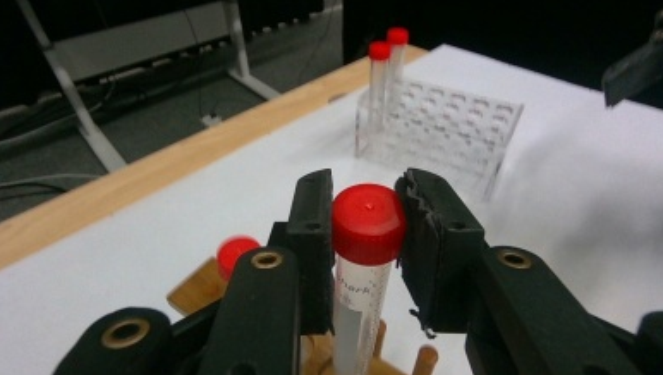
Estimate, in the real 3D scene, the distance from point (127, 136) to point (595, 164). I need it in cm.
167.1 centimeters
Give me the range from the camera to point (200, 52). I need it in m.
2.169 meters
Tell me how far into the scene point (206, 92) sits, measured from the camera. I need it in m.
1.868 meters
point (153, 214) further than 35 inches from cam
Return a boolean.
false
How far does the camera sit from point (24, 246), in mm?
371 millimeters
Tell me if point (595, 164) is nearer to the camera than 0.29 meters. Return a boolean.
false
